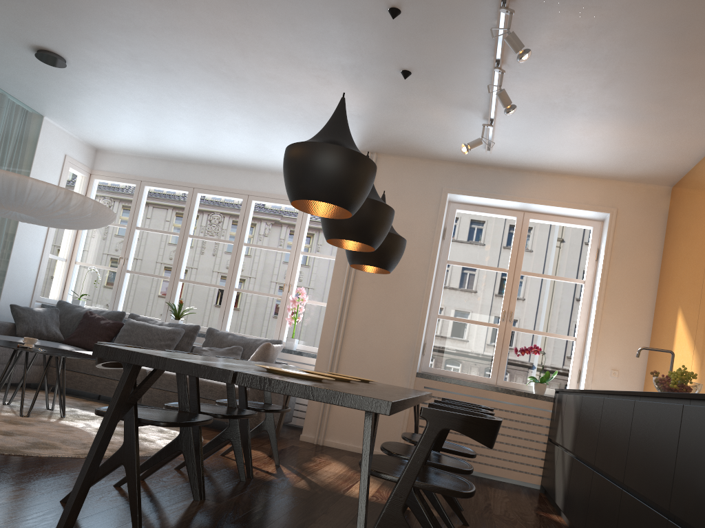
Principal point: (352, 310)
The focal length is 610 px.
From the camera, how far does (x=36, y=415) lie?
4.30 metres

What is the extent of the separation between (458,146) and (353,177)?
301 cm

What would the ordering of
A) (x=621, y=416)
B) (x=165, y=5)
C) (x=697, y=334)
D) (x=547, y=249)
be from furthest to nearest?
(x=547, y=249) → (x=697, y=334) → (x=165, y=5) → (x=621, y=416)

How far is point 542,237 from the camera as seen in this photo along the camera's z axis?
181ft

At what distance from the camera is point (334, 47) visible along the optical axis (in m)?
3.98

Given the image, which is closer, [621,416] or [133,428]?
[133,428]

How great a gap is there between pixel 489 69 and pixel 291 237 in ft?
197

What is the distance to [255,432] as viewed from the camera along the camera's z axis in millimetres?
4175

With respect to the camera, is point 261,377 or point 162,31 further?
point 162,31

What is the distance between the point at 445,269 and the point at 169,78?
2936mm

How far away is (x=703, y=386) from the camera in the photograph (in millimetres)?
3851

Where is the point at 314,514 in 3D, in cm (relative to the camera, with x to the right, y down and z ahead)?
(-19, 103, 305)

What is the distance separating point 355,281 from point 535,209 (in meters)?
1.79

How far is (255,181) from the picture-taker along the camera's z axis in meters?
7.04

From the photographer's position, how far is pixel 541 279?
179 ft

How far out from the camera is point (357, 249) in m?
3.48

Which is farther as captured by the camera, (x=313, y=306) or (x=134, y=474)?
(x=313, y=306)

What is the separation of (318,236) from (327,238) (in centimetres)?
5993

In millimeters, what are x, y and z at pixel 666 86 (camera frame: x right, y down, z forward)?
(1918, -1365, 3724)

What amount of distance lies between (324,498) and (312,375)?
103cm

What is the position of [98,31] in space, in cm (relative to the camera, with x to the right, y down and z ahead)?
(-183, -200, 438)

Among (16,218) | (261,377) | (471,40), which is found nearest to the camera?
(261,377)

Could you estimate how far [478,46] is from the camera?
366cm
